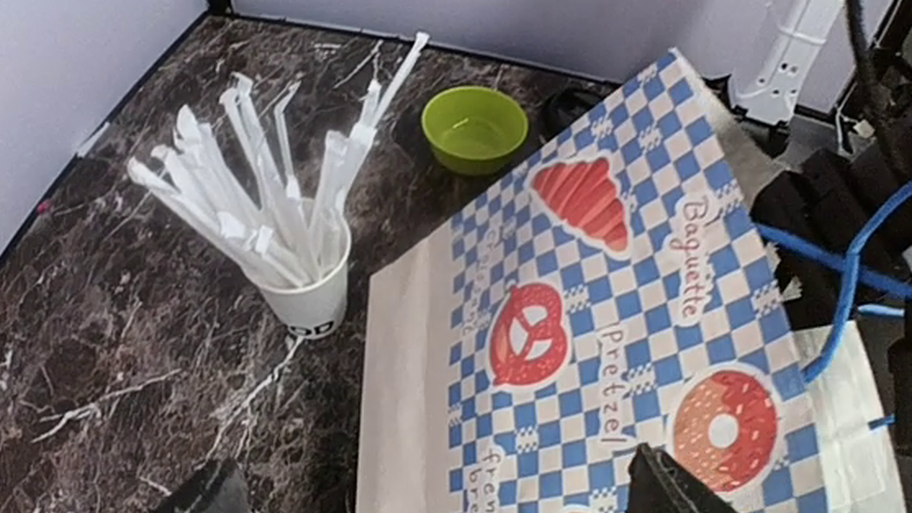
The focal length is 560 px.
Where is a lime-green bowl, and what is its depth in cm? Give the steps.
Location: (474, 125)
Opposite edges: (424, 131), (526, 131)
Span in the image = 526 − 424 = 102 px
Actual span ≈ 11.1 cm
Depth = focal length × actual span ÷ span in the image = 560 × 11.1 ÷ 102 = 60.9 cm
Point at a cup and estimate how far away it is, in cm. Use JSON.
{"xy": [313, 308], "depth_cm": 43.3}
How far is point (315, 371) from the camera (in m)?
0.467
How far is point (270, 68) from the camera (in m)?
0.731
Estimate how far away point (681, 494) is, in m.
0.072
